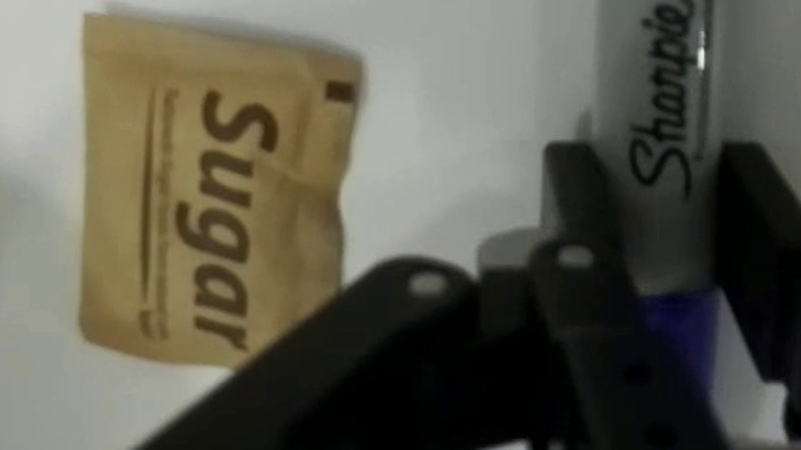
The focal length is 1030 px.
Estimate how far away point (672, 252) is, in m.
0.157
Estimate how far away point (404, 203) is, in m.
0.173
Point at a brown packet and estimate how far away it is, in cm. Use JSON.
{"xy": [222, 111], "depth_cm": 16.9}
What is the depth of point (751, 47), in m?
0.162
